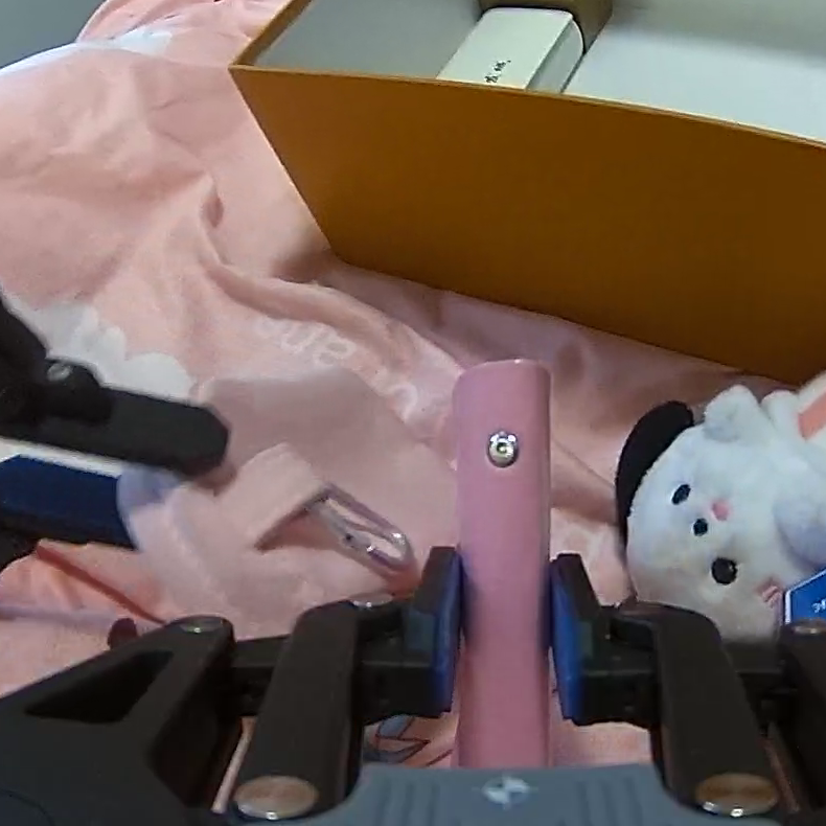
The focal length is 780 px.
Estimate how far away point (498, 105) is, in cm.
21.5
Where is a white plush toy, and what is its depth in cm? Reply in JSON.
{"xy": [740, 506], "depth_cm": 20.5}
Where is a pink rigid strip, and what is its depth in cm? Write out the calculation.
Location: (500, 518)
Edge pixels: (462, 564), (548, 563)
Apparent span = sqrt((548 - 462)^2 + (564 - 563)^2) = 86 px
Physical span ≈ 1.4 cm
Distance = focal length * physical span / apparent span = 780 * 1.4 / 86 = 12.7 cm
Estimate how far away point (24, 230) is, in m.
0.299
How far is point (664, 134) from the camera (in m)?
0.196
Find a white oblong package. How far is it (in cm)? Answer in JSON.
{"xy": [511, 56], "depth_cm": 35.2}
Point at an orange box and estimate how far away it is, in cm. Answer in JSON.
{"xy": [679, 235], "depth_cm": 22.9}
